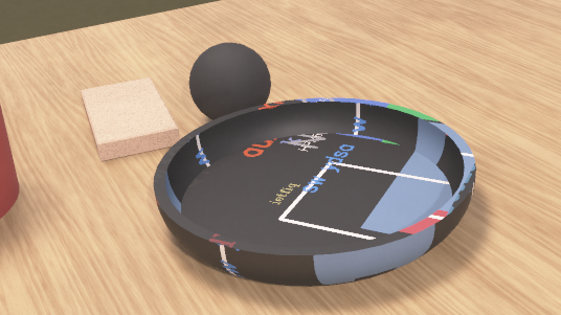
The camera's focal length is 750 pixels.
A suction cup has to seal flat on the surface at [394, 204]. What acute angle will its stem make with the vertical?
0°

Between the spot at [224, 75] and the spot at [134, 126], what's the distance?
0.05 m

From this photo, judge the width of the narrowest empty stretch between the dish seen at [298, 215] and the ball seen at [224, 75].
0.01 m

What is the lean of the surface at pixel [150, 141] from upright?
0°

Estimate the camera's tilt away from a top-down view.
62°

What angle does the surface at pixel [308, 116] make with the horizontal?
77°

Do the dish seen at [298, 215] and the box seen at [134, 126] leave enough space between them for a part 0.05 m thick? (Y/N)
N

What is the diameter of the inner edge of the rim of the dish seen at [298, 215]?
0.12 m

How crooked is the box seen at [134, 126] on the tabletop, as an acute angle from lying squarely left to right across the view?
71°

